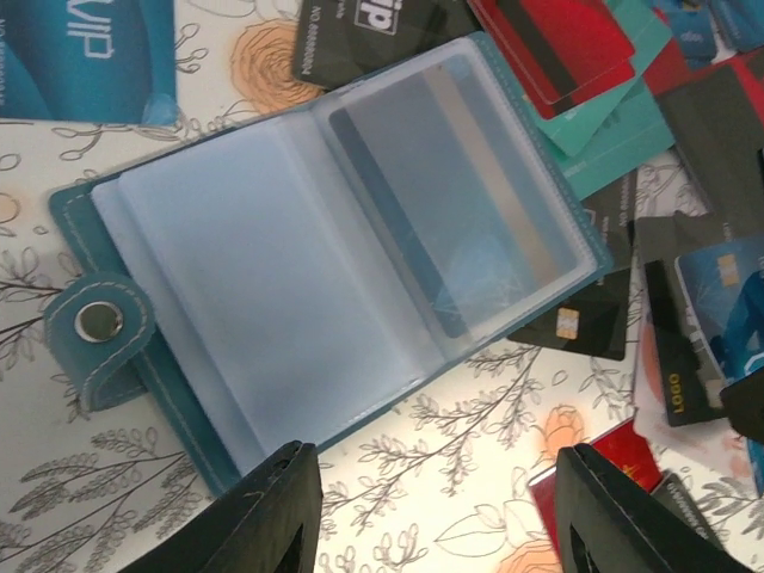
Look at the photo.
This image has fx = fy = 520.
If the red card at (620, 444) were nudged slightly leftward in the image, would it get farther sideways from the blue VIP card at (72, 56)? No
If a tag for the gripper must sit beside it facing away from the blue VIP card at (72, 56), should it go on the gripper's left or right side? Right
If the sleeved VIP card at (359, 35) were pushed straight toward the red card at (620, 444), which way would it move from the camera's view, left or right? Right
